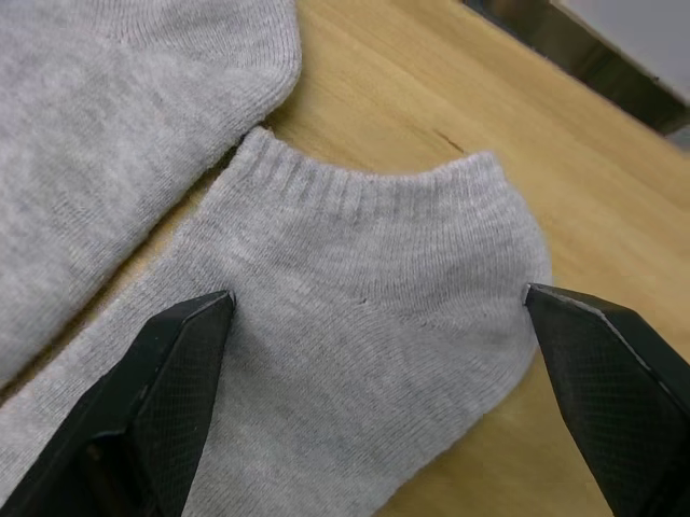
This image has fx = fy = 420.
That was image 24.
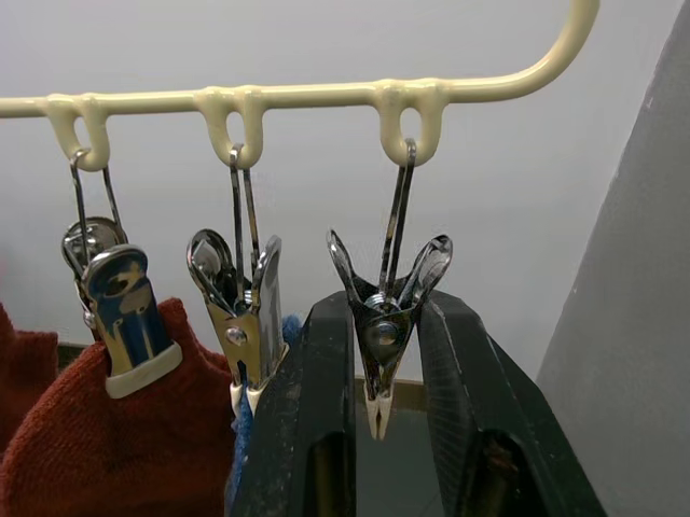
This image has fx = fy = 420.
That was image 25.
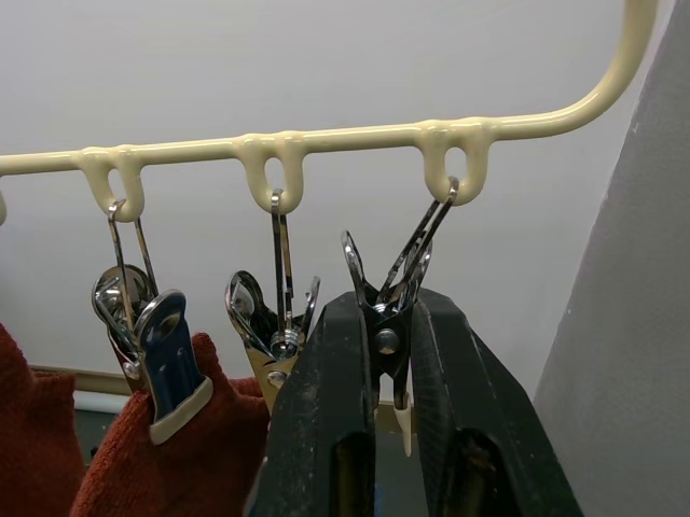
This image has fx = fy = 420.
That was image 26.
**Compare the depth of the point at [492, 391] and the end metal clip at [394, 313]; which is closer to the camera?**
The point at [492, 391] is nearer.

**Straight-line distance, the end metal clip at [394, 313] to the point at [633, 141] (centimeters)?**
Roughly 76.2 centimetres in a straight line.

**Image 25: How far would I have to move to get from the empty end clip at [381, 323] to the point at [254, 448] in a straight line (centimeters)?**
Looks like 4.3 centimetres.

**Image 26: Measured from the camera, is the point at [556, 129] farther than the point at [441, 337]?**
Yes

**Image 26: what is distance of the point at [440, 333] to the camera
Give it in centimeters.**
7.7 centimetres or so.

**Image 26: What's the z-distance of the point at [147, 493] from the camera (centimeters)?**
Estimated at 11.0 centimetres.

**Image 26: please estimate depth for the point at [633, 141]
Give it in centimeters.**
I'd say 67.1 centimetres.

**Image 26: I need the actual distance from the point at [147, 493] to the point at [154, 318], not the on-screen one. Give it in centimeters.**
About 4.6 centimetres.

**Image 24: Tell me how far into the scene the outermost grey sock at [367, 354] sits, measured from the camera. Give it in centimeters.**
Close to 9.8 centimetres.

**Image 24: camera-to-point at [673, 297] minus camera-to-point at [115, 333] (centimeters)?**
The gap is 3.5 centimetres.

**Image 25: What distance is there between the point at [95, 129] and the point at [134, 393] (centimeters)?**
Just about 9.4 centimetres.

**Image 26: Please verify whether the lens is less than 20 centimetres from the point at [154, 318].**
Yes

